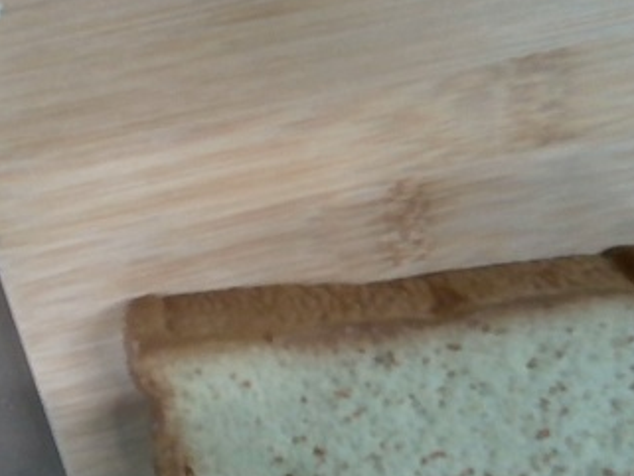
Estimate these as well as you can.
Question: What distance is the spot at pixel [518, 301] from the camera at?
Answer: 15.7 centimeters

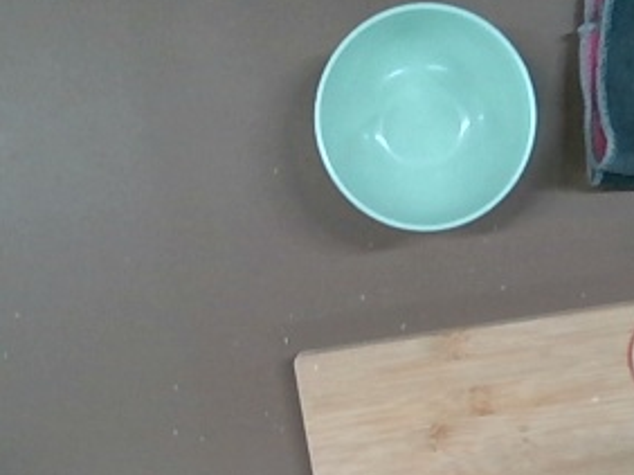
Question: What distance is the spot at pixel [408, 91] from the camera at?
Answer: 51.6 centimeters

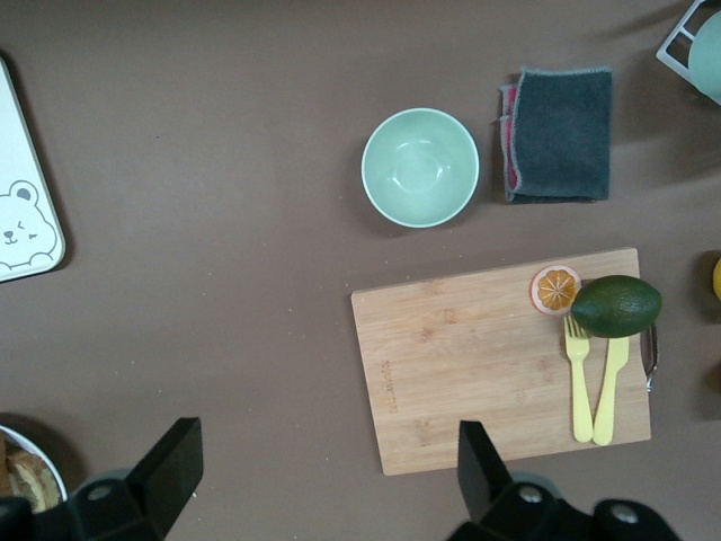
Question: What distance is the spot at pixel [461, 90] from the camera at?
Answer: 48.3 centimeters

